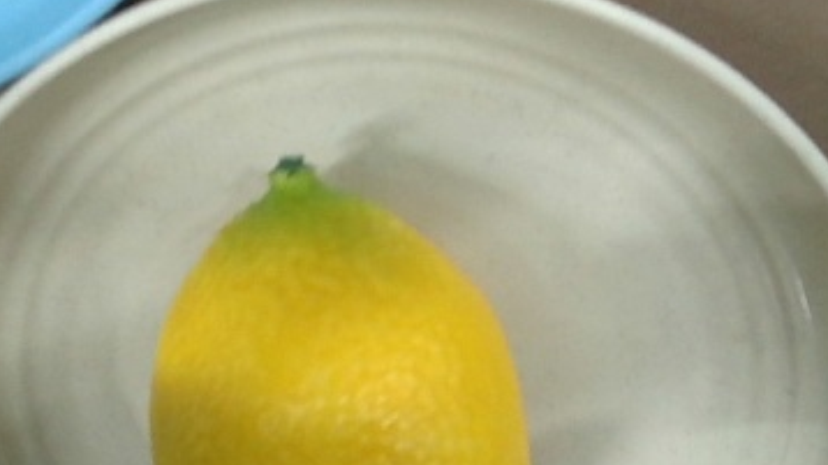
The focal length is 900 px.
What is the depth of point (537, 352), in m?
0.181
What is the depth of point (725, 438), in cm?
18.0
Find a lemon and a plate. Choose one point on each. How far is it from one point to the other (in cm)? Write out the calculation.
Lemon: pixel (341, 443), depth ≈ 13.6 cm
Plate: pixel (732, 290), depth ≈ 17.0 cm
Difference across the image ≈ 7.6 cm
Depth difference = 17.0 − 13.6 = 3.4 cm
Total distance = √(difference across the image² + depth difference²) = √(7.6² + 3.4²) = 8.3 cm
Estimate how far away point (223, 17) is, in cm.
15.5
